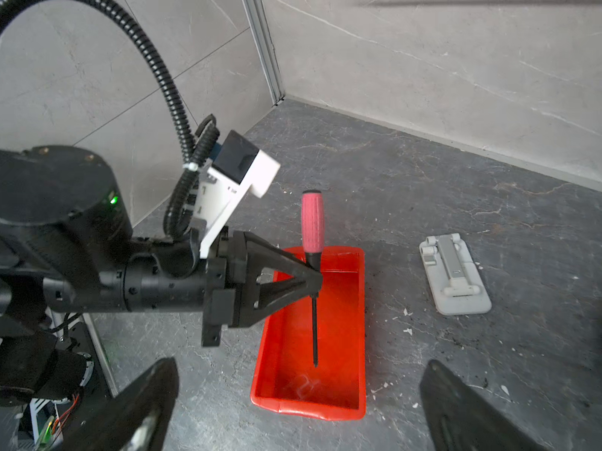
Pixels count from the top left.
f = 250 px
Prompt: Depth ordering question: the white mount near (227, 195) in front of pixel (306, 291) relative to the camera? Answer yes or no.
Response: Yes

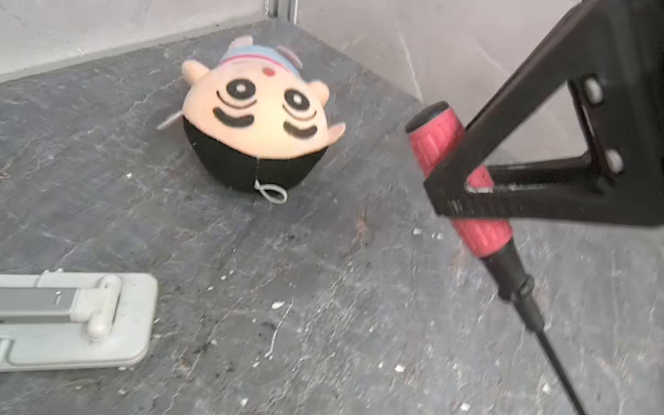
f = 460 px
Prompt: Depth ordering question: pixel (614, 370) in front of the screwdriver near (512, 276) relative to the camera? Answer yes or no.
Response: No

